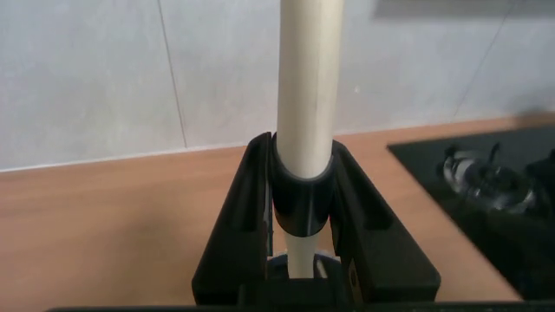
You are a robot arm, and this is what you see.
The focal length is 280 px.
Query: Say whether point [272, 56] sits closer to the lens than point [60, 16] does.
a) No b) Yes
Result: a
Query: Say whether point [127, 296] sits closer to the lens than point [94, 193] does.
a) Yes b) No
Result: a
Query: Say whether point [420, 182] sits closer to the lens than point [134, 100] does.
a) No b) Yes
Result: a
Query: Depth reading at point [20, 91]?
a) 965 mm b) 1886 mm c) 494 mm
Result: c
